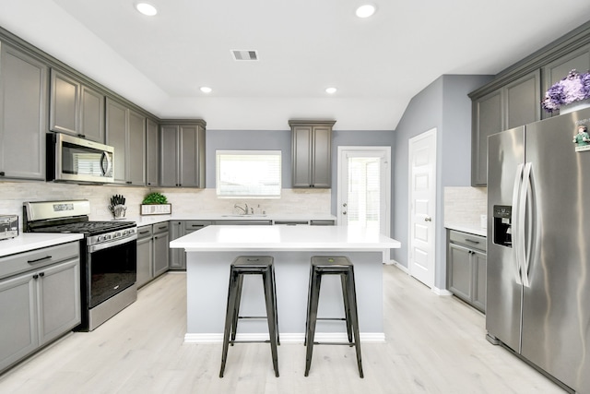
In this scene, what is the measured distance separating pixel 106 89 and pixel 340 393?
390cm

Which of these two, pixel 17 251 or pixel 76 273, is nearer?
pixel 17 251

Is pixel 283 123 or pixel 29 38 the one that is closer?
pixel 29 38

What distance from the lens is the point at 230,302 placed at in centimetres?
193

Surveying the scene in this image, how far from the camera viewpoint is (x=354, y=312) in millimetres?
1897

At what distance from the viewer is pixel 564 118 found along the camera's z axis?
68.9 inches

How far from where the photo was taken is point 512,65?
3.18 m

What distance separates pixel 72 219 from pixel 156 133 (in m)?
1.95

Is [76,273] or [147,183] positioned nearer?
[76,273]

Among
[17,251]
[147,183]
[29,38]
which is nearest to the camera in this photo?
[17,251]

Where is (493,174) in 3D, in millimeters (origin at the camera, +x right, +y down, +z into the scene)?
(1678, -187, 2314)

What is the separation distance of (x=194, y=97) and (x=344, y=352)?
13.3ft

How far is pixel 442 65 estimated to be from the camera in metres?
3.18

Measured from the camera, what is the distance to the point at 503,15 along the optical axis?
2.27 meters

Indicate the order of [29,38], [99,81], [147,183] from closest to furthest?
[29,38] → [99,81] → [147,183]

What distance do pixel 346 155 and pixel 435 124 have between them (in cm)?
169

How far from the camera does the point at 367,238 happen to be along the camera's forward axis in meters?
2.25

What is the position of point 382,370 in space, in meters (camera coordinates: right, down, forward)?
(0.63, 1.26, 1.99)

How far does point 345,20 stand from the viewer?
7.57ft

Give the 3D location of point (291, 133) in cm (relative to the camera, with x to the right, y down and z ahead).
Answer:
(-6, -109, 471)

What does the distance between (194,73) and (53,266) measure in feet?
8.23

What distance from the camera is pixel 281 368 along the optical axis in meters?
2.00

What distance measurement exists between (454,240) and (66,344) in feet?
13.3
